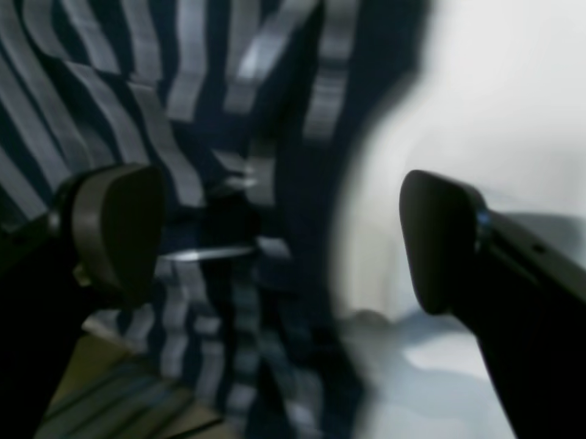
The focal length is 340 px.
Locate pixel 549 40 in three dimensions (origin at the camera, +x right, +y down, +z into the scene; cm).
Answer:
(6.5, -4.6, 8.7)

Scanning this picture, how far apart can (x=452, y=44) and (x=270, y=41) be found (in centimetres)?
6.0

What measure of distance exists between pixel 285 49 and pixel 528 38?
0.234 ft

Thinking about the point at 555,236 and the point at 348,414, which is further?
the point at 348,414

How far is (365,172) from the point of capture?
0.385ft

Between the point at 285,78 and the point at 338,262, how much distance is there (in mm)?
71

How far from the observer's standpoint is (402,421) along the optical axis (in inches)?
5.36

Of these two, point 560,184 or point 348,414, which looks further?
point 348,414

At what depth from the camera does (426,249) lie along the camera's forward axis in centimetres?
8.2

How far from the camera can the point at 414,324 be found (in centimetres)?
12.3

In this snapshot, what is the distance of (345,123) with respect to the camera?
0.116m

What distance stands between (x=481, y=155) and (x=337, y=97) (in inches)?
1.89

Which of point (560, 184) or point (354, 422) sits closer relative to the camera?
point (560, 184)

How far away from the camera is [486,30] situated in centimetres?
9.3

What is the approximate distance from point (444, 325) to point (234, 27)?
132 mm

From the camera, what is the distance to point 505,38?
91 millimetres

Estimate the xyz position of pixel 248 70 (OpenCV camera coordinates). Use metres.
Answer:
(-0.017, -0.056, 0.125)

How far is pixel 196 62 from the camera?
0.400ft

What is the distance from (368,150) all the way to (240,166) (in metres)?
0.045

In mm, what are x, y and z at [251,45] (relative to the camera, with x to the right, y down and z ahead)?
(-16, -64, 123)

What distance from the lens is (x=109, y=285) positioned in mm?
70
